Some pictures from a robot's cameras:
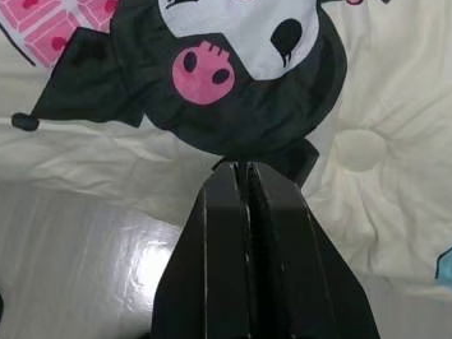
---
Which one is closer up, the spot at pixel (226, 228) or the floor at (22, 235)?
the spot at pixel (226, 228)

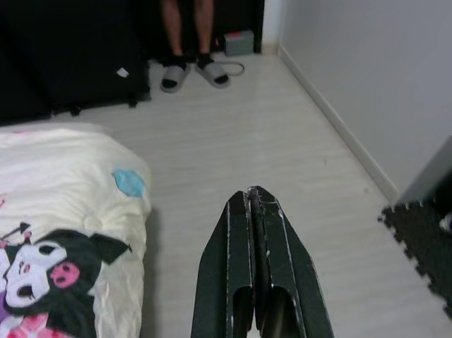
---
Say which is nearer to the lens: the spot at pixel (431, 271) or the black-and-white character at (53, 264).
the black-and-white character at (53, 264)

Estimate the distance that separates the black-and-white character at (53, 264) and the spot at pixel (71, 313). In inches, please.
3.1 inches

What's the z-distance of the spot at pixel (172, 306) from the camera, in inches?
33.1 inches

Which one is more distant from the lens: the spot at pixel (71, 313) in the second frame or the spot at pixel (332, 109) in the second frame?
the spot at pixel (332, 109) in the second frame

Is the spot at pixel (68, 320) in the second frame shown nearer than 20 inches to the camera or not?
yes

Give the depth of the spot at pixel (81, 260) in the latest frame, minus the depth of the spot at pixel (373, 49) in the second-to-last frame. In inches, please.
5.0 inches

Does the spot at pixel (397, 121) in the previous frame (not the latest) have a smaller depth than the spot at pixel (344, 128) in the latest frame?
yes

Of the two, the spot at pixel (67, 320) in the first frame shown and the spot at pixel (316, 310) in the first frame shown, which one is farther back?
the spot at pixel (67, 320) in the first frame shown

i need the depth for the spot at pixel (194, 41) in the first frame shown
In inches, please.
11.7 inches

